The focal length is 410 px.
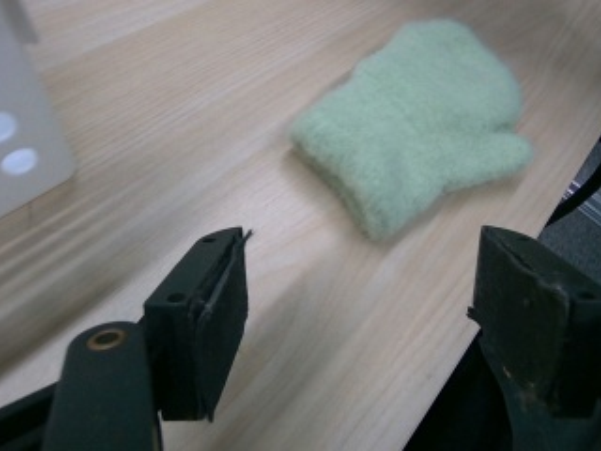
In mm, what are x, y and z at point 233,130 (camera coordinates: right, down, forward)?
(-27, -39, 169)

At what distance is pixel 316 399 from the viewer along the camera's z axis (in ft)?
0.418

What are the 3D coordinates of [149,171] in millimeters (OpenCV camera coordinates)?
(-55, -20, 154)

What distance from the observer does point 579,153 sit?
20.2 cm

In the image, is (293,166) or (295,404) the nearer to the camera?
(295,404)

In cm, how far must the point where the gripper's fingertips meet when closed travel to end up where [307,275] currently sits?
3.8

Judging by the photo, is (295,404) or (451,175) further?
(451,175)

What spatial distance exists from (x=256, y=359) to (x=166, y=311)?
0.068 meters

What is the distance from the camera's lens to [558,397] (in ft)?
0.221

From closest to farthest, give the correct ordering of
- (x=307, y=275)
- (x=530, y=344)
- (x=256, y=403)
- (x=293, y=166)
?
(x=530, y=344), (x=256, y=403), (x=307, y=275), (x=293, y=166)

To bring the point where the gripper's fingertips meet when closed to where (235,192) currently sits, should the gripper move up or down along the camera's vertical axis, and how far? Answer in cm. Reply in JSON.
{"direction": "up", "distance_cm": 2.0}

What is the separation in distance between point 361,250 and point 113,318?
0.283 ft

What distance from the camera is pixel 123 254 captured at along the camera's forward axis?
5.44 inches

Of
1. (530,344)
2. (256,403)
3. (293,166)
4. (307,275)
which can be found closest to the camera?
(530,344)

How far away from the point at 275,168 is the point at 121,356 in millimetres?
111

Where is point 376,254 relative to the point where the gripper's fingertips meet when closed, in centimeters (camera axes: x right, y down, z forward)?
(1.1, 0.4, 4.2)

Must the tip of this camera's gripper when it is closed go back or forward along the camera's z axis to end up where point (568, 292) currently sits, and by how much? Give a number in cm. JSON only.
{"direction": "back", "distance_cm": 4.7}

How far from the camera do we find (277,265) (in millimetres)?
146

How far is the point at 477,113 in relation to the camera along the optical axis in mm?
167

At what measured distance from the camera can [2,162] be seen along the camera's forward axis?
0.119m

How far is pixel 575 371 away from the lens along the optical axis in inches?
2.58

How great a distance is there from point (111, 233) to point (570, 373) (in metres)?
0.134

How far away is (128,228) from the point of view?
0.143 m

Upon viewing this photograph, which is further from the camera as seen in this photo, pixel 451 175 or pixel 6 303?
pixel 451 175

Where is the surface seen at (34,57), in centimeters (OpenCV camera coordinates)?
(-10.4, -6.6, 16.8)

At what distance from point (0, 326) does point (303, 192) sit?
0.341 feet

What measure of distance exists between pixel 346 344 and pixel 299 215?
5.1 cm
